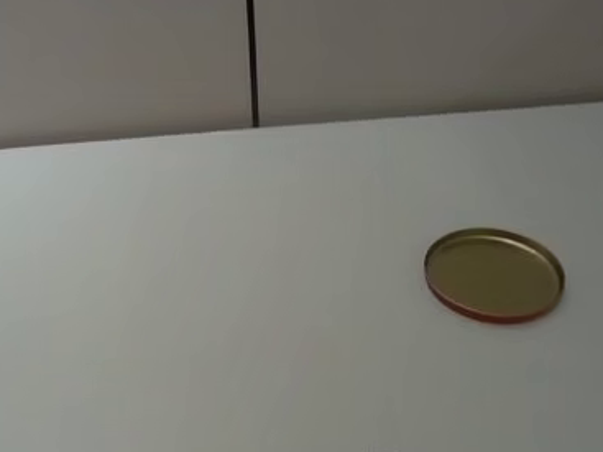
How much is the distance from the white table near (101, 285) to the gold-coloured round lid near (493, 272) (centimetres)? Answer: 19.6
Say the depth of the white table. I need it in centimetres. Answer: 33.8
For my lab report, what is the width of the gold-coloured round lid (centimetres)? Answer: 6.4
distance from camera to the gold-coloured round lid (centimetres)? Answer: 31.4
